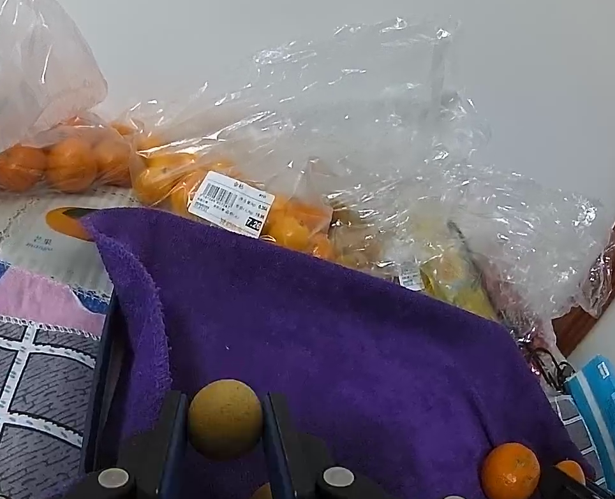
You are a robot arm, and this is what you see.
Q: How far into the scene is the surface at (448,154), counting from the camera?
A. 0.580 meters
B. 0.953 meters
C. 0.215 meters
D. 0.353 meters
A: D.
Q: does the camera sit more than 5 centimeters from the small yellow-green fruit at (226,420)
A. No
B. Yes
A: B.
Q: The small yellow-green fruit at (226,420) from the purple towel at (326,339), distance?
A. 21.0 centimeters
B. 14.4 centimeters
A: B.
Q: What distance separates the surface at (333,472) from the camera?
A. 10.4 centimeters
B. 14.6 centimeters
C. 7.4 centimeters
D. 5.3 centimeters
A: C.
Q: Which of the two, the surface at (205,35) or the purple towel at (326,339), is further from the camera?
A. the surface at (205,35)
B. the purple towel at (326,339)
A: A.
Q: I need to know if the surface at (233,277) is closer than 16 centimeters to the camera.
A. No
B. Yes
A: A.
